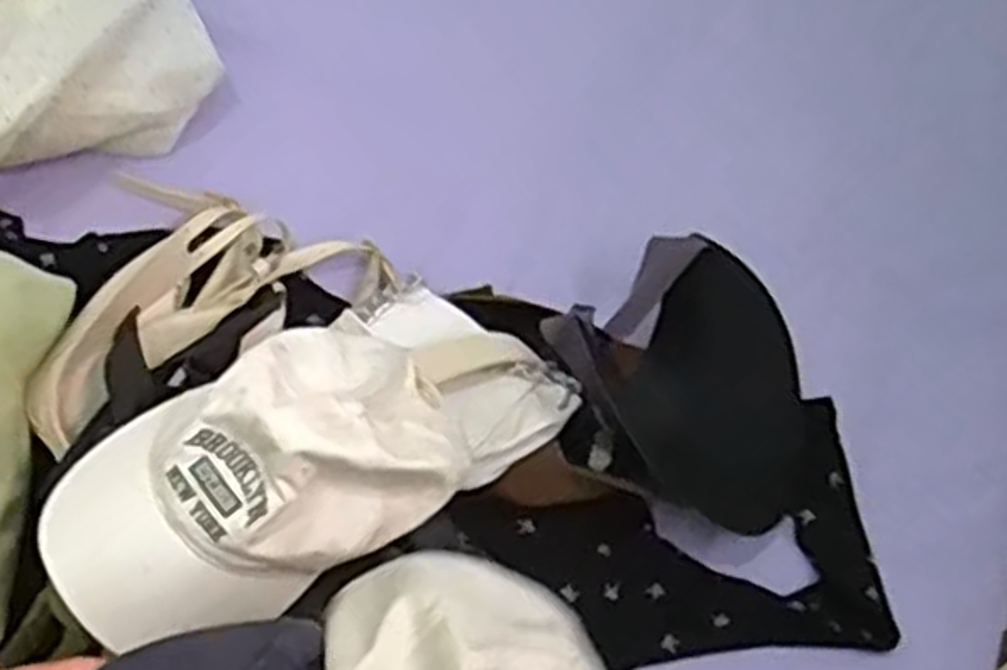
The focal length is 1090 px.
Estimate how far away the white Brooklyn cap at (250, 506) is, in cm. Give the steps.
Endpoints: (68, 614), (433, 390)
Physical span ≈ 26.1 cm
Span in the image = √((433 − 68)² + (614 − 390)²) = 428 px
Depth = focal length × physical span / span in the image = 1090 × 26.1 / 428 = 66.5 cm
